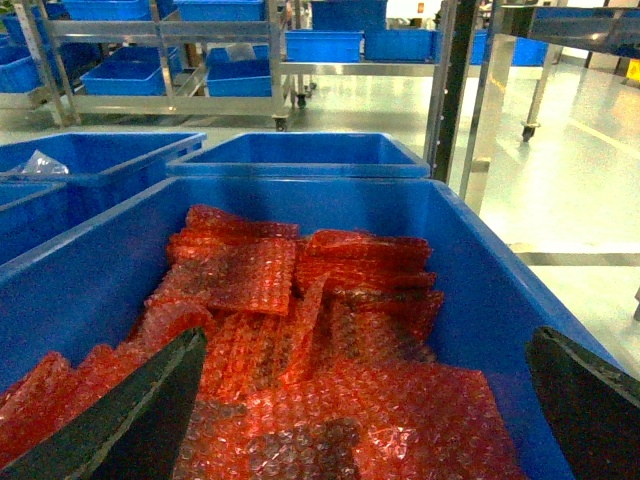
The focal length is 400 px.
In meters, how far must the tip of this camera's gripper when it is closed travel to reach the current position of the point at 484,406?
0.205

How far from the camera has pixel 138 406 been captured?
7.0cm

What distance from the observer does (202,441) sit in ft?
0.761

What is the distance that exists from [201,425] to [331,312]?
189 millimetres

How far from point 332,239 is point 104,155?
0.789 meters

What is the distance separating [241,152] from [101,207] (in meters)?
0.380

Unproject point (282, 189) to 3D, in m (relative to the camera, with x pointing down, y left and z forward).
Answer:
(-0.077, 0.058, 0.526)

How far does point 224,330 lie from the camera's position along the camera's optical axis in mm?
334

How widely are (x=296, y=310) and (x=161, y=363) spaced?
1.032 ft

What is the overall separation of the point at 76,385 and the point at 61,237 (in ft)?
0.425

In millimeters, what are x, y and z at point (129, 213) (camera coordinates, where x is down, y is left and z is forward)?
(-35, 196, 398)

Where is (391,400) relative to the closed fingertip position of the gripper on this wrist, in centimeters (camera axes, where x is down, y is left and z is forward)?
(7.3, -3.2, 15.1)

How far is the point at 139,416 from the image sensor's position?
70 mm

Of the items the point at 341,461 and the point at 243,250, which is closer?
the point at 341,461

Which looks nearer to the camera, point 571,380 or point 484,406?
point 571,380

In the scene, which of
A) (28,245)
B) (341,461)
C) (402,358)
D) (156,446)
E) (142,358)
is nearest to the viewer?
(156,446)

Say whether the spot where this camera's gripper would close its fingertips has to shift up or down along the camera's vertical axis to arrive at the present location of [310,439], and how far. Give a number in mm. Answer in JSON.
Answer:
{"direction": "down", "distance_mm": 88}

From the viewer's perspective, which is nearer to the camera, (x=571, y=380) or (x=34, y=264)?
(x=571, y=380)

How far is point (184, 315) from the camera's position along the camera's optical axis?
0.324 metres

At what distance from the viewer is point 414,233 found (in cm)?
54.1

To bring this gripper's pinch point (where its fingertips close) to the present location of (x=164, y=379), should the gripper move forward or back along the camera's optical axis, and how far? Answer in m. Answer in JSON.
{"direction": "back", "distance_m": 0.024}

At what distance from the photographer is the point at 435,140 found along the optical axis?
2.596ft

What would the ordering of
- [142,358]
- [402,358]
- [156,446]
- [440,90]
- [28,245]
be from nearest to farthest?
[156,446] < [142,358] < [402,358] < [28,245] < [440,90]

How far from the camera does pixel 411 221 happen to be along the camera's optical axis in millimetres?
540

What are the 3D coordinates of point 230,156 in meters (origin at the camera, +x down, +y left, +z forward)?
(-0.183, 0.190, 0.796)

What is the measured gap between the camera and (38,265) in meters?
0.280

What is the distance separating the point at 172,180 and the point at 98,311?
8.60 inches
